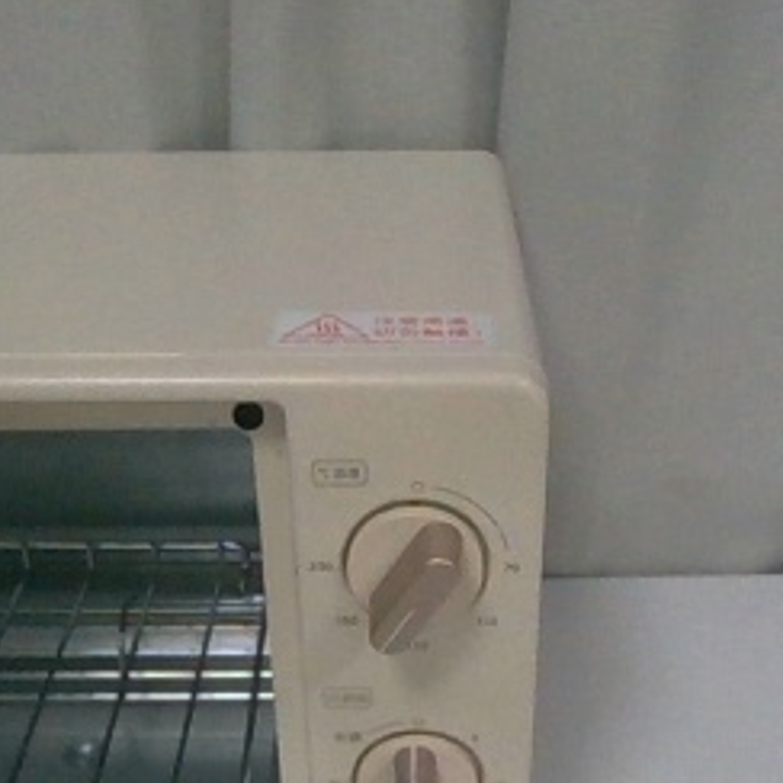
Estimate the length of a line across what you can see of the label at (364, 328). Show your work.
Real size: about 5.5 cm
Edge pixels: (274, 328), (492, 328)
Size in the image = 492 - 274 = 218 px
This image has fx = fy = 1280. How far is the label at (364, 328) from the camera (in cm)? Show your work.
Depth = focal length * real size / size in the image = 1280 * 5.5 / 218 = 32.3 cm
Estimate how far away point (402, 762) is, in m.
0.355
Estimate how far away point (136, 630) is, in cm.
47.5
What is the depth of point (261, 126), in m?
0.461
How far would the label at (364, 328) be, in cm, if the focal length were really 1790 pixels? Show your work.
Depth = focal length * real size / size in the image = 1790 * 5.5 / 218 = 45.2 cm
